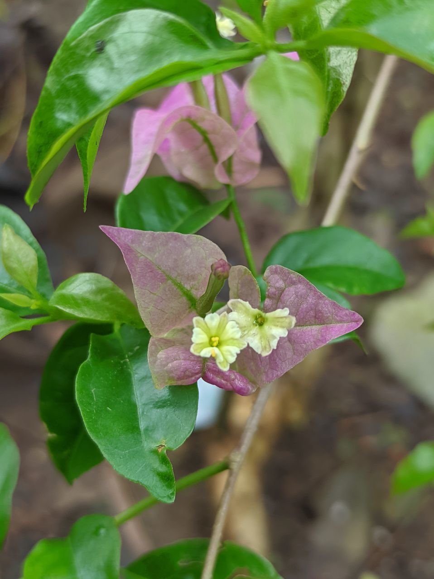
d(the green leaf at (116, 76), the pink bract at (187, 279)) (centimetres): 5.1
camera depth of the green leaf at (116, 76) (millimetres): 177
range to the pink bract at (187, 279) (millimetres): 197
